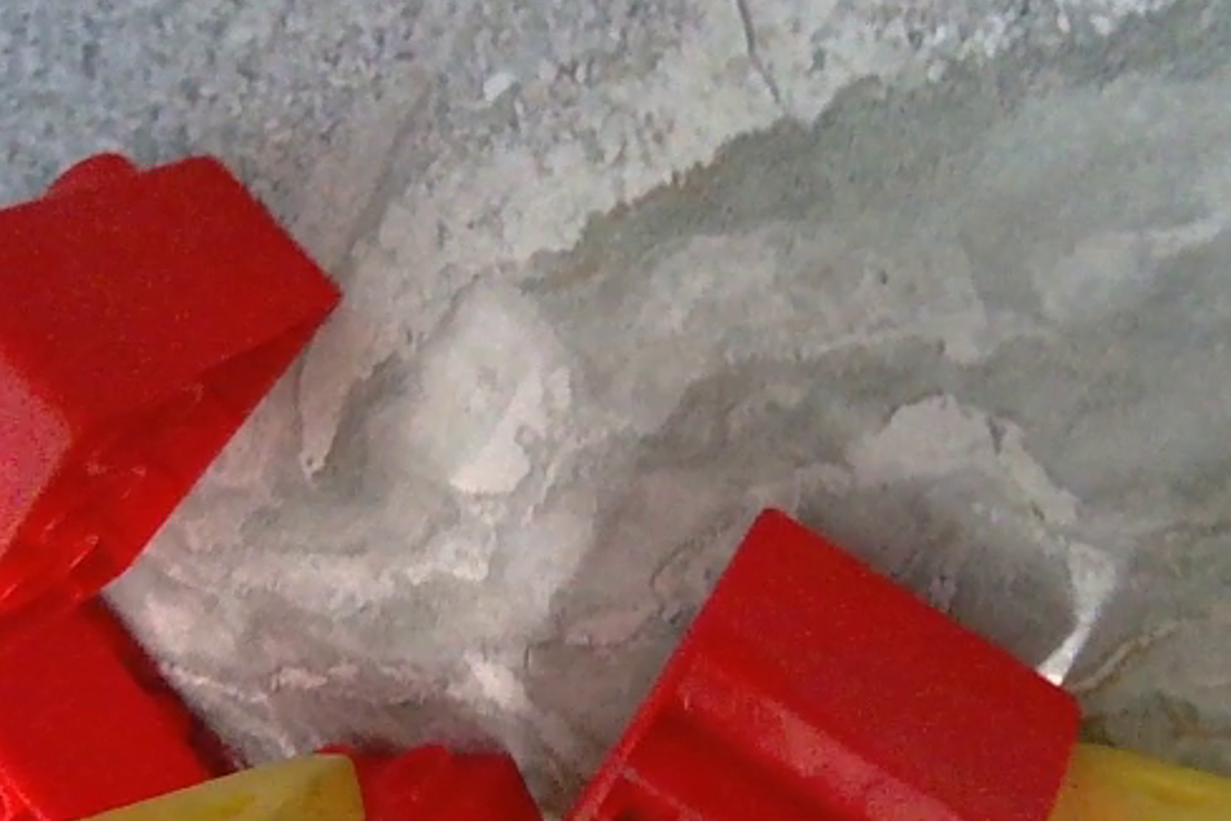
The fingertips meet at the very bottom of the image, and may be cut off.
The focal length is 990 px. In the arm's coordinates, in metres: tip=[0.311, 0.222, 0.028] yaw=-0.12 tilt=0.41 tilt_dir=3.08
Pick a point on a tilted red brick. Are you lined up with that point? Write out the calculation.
Tilted red brick: at (824, 766)
Going straight down, the gripper lands at: (699, 799)
Error right in the image ~ 0.013 m
Error up in the image ~ 0.015 m
Image right, in the arm's axes = (cos(yaw), sin(yaw)) = (cos(-0.12), sin(-0.12)) = (0.993, -0.120)
Image up, in the arm's axes = (-sin(yaw), cos(yaw)) = (0.120, 0.993)
Move = error right * image right + error up * image up = 0.013 * (0.993, -0.120) + 0.015 * (0.120, 0.993) = (0.015, 0.013) m
New position = tip + move = (0.311, 0.222) + (0.015, 0.013) = (0.326, 0.235) m
Distance to move = sqrt(0.015**2 + 0.013**2) = 0.01985 m
Lined up (within 0.02 m)? 0.01985 < 0.02, so yes
